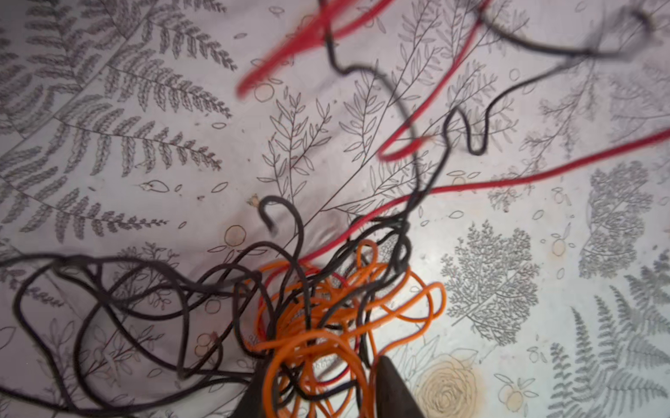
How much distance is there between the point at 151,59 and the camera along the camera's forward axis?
0.347 feet

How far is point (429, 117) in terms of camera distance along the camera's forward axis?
138mm

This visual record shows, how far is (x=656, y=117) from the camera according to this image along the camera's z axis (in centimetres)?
18.0

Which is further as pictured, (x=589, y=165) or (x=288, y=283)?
(x=589, y=165)

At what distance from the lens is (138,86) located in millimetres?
105

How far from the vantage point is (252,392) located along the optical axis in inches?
3.02

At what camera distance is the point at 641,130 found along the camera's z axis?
177 mm

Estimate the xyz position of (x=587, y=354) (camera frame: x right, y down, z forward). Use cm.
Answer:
(14.7, 7.9, 17.2)

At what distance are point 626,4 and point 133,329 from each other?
296 millimetres

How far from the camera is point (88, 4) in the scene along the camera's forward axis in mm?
100

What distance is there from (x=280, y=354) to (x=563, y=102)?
186 millimetres

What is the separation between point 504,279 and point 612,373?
10.0 centimetres

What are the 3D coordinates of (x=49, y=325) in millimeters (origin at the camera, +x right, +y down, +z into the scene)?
(-102, 39, 100)

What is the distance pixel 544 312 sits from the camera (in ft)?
0.530

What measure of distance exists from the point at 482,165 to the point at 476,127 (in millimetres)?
18

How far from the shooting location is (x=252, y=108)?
11.6 cm

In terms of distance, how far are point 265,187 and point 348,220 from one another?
0.039 m

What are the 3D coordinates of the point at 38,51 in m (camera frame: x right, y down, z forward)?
(-0.102, -0.051, 0.097)

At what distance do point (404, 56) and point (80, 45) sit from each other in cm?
12.8

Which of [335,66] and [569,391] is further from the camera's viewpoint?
[569,391]

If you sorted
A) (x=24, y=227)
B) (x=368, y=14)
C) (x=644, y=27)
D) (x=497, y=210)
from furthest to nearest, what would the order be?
(x=644, y=27) > (x=497, y=210) > (x=368, y=14) > (x=24, y=227)

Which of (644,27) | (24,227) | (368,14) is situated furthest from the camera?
(644,27)

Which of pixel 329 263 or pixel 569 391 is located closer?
pixel 329 263
